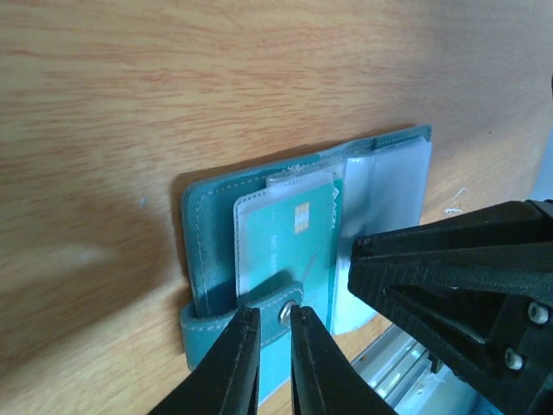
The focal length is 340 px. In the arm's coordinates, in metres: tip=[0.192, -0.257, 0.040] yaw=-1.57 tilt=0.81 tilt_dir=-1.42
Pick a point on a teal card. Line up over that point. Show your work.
Teal card: at (289, 239)
Spot straight below the gripper: (224, 290)
Offset right in the image ≈ 0.026 m
Offset up in the image ≈ 0.011 m
Image right, in the arm's axes = (cos(yaw), sin(yaw)) = (cos(-1.57), sin(-1.57)) = (0.001, -1.000)
Image up, in the arm's axes = (-sin(yaw), cos(yaw)) = (1.000, 0.001)
Move = offset right × image right + offset up × image up = 0.026 × (0.001, -1.000) + 0.011 × (1.000, 0.001) = (0.011, -0.026) m
New position = tip + move = (0.192, -0.257) + (0.011, -0.026) = (0.203, -0.283) m
Distance to move = √(0.011² + (-0.026)²) = 0.028 m
Already lined up (within 0.02 m)? 0.028 ≥ 0.02, so no
